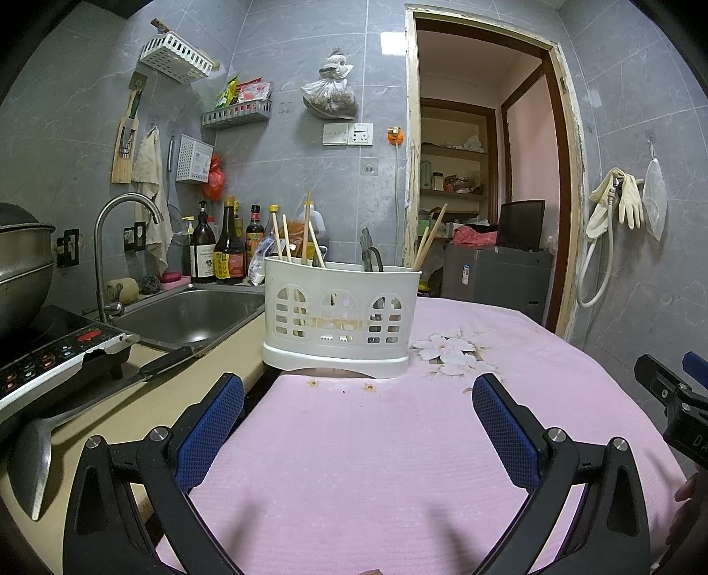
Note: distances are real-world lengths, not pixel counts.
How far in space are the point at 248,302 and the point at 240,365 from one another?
41.4 centimetres

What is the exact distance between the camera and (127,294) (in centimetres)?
49.5

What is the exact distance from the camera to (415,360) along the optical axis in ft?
1.19

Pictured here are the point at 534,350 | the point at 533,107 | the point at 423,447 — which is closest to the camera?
the point at 423,447

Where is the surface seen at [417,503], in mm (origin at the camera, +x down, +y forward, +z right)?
(139, 143, 42)

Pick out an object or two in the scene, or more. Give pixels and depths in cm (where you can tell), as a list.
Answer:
- tap [99, 251]
- pink tablecloth [398, 442]: 20.6 cm
- white plastic utensil caddy [339, 312]: 29.6 cm
- pot [22, 261]
- metal ladle [31, 460]
- induction cooker [53, 354]

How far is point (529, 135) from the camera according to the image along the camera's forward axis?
127.9 cm

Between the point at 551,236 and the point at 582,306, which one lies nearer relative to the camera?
the point at 582,306

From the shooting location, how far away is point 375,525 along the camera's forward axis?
0.410 feet

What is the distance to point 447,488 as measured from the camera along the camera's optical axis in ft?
0.50

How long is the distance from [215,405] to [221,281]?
2.572 ft

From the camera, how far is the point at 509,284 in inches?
48.27

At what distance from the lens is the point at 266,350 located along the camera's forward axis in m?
0.32

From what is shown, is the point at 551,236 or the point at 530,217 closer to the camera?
the point at 551,236

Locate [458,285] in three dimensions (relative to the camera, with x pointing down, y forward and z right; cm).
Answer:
(-7.2, 142.9, 57.0)

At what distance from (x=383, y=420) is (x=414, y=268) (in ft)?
0.60

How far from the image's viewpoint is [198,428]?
0.07m

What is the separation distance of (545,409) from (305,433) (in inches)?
10.19
